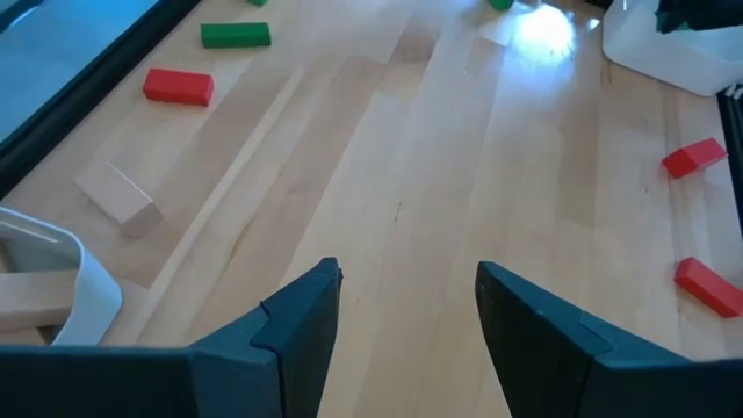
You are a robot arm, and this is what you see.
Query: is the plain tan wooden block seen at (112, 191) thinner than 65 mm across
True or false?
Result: true
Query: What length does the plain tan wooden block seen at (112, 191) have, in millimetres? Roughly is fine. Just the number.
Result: 70
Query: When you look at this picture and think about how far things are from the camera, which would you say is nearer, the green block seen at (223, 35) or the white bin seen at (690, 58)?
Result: green block
